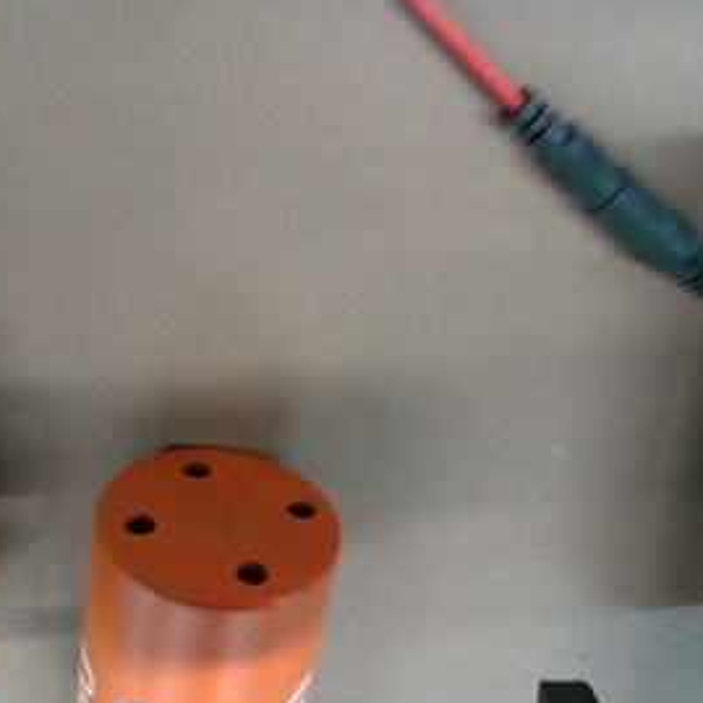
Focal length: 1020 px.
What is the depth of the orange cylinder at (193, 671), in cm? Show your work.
Physical span ≈ 4.3 cm
Edge pixels: (79, 660), (310, 683)
Span in pixels = √((310 − 79)² + (683 − 660)²) = 232 px
Distance from the camera = focal length × physical span ÷ span in pixels = 1020 × 4.3 ÷ 232 = 18.9 cm
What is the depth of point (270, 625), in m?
0.17
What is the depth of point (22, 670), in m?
0.23
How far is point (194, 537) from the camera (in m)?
0.18
